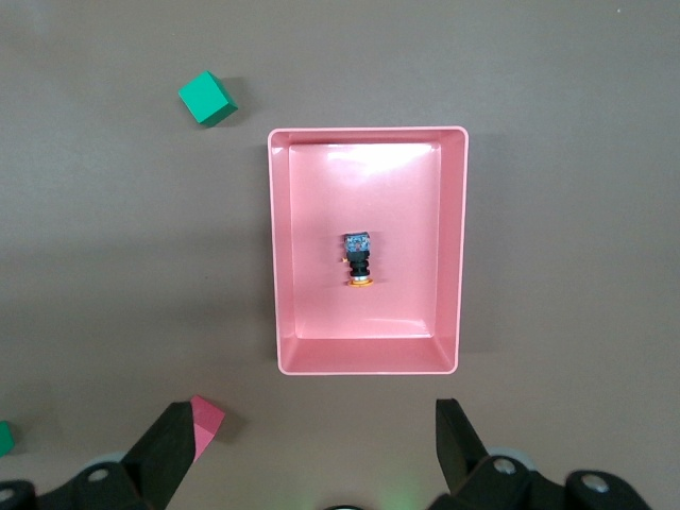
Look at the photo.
Q: How far is the point at (504, 275) from where the picture was taken? Reply in plain English.
A: Roughly 623 mm from the viewpoint.
Q: Roughly how far is the point at (504, 275) from the point at (568, 419) in the actual scene? Reply in plain English.
A: Looks like 276 mm.
Q: Can you tell how far the point at (227, 255) is from the camera? Reply in plain English.
A: About 625 mm.
Q: Not the pixel distance, the real one: how far is the point at (438, 293) from the point at (460, 123)? Reply in plain English.
A: Roughly 249 mm.
